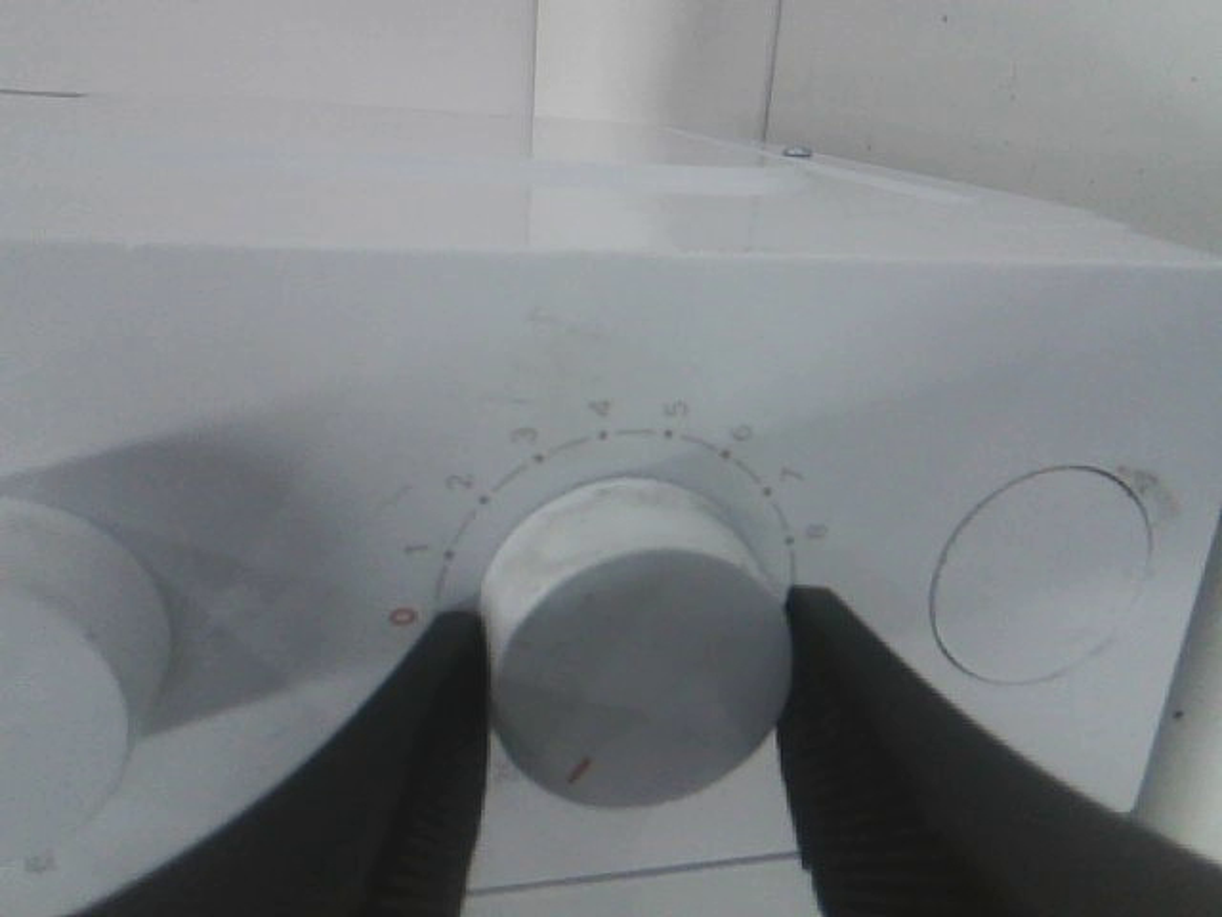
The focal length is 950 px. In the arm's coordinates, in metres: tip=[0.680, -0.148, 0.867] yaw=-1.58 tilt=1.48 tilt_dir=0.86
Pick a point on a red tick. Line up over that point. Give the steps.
Red tick: pixel (585, 768)
Spot straight below the gripper: (613, 671)
Gap right in the picture ≈ 0.004 m
Gap up in the picture ≈ -0.012 m
Picture right, in the arm's axes = (cos(yaw), sin(yaw)) = (cos(-1.58), sin(-1.58)) = (-0.009, -1.000)
Picture up, in the arm's axes = (-sin(yaw), cos(yaw)) = (1.000, -0.009)
Move = gap right × picture right + gap up × picture up = 0.004 × (-0.009, -1.000) + (-0.012) × (1.000, -0.009) = (-0.012, -0.004) m
Target = tip + move = (0.680, -0.148) + (-0.012, -0.004) = (0.668, -0.152) m
Length of the move = √((-0.012)² + (-0.004)²) = 0.013 m
Lined up to begin with (within 0.02 m)? 0.013 < 0.02, so yes
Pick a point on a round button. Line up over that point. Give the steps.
Round button: pixel (1041, 572)
Spot straight below the gripper: (613, 671)
Gap right in the picture ≈ -0.005 m (measured in the arm's xy plane; from this camera angle, the point appears right of the landing spot)
Gap up in the picture ≈ 0.015 m
Picture right, in the arm's axes = (cos(yaw), sin(yaw)) = (cos(-1.58), sin(-1.58)) = (-0.009, -1.000)
Picture up, in the arm's axes = (-sin(yaw), cos(yaw)) = (1.000, -0.009)
Move = gap right × picture right + gap up × picture up = -0.005 × (-0.009, -1.000) + 0.015 × (1.000, -0.009) = (0.015, 0.005) m
Target = tip + move = (0.680, -0.148) + (0.015, 0.005) = (0.695, -0.143) m
Length of the move = √(0.015² + 0.005²) = 0.016 m
Lined up to begin with (within 0.02 m)? 0.016 < 0.02, so yes
